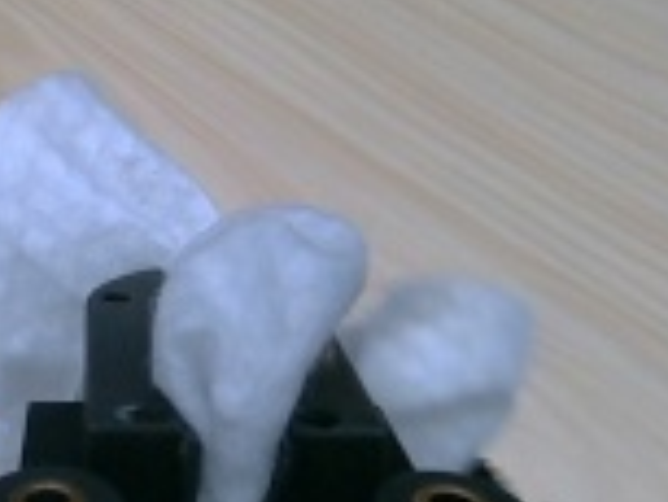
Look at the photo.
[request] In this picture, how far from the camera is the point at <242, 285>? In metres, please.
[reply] It's 0.085 metres away.
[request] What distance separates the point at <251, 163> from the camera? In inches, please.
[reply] Roughly 9.3 inches from the viewpoint.
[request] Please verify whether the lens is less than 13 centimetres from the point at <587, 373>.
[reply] no
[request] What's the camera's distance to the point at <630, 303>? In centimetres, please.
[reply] Around 22.8 centimetres.
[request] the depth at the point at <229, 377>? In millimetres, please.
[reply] Somewhere near 81 millimetres.
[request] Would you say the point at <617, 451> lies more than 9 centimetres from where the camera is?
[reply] yes
